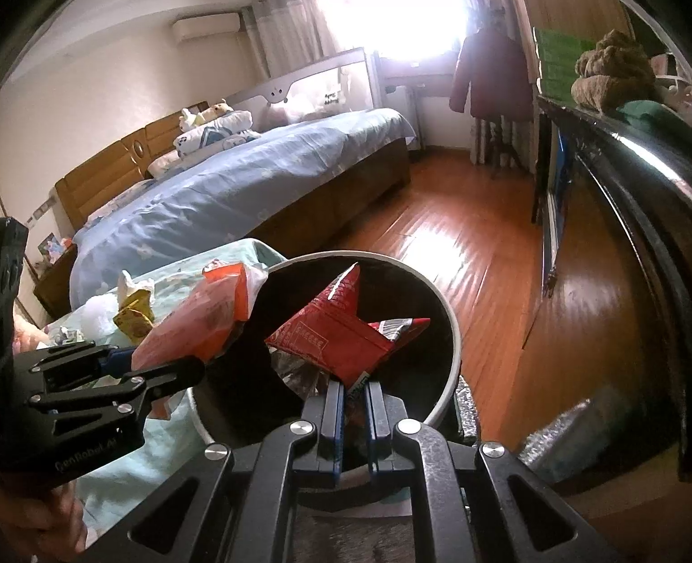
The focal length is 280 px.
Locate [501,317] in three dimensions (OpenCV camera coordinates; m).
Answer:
(0.494, 0.106, 0.779)

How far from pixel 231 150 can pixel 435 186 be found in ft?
4.269

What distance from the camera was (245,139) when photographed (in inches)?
64.48

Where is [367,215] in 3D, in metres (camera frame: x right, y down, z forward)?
(0.116, -0.358, 1.482)

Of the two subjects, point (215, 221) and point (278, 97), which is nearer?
point (215, 221)

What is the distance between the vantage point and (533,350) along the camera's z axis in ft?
1.292

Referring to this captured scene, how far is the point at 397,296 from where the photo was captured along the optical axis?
246 mm

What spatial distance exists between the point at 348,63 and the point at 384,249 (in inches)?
52.64

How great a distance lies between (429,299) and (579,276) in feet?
0.589

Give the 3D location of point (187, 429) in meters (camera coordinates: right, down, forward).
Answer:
(-0.130, 0.117, 0.176)

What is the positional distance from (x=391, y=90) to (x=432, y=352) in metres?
2.310

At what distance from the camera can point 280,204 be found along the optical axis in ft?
2.992

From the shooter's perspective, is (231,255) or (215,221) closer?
(231,255)

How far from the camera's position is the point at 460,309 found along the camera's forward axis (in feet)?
2.767

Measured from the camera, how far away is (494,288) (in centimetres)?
88.4

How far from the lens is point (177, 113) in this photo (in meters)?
2.069

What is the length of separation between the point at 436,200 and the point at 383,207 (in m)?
0.316

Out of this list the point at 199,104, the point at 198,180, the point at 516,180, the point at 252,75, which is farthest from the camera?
the point at 252,75

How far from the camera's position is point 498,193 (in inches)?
58.13

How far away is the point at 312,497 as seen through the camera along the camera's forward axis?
121 mm

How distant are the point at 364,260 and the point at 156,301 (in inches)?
12.20

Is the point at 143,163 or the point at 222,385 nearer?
the point at 222,385

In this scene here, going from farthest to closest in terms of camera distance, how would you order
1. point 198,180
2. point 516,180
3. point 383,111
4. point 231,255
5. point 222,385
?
point 516,180, point 383,111, point 198,180, point 231,255, point 222,385
